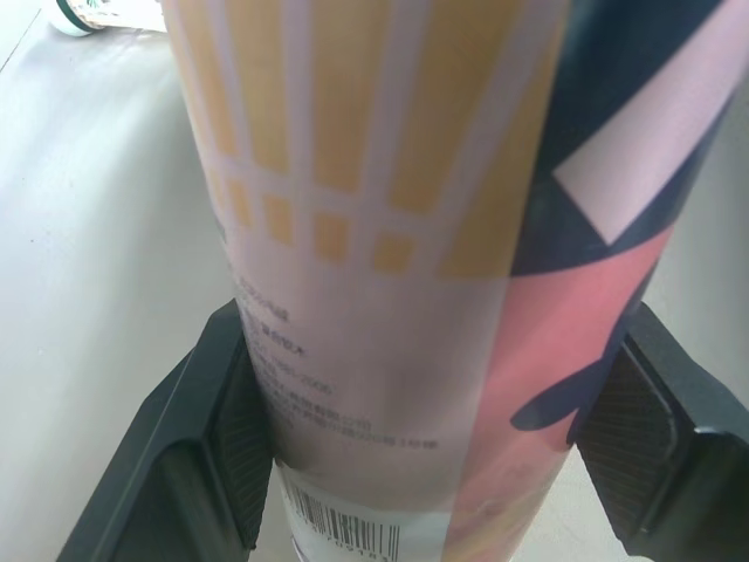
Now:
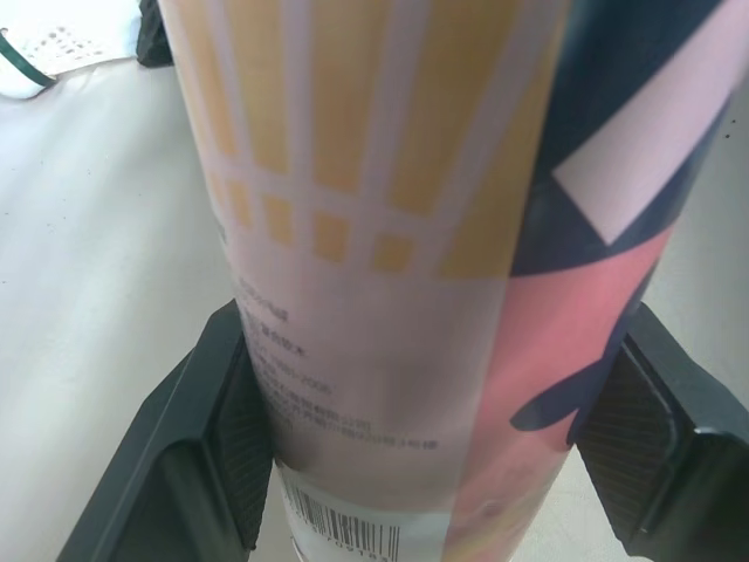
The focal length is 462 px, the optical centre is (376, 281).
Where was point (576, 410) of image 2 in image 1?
on the gripper
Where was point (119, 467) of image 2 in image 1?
on the gripper
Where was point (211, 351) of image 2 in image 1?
on the gripper
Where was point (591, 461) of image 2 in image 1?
on the gripper
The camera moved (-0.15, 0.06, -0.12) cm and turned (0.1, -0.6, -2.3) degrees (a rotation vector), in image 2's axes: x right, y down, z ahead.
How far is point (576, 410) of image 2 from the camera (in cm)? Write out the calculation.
Match in image 1: it moves with the camera, so can't triangulate
Depth ~ 6.2 cm
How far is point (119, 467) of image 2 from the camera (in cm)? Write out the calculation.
Match in image 1: it moves with the camera, so can't triangulate
Depth ~ 5.6 cm
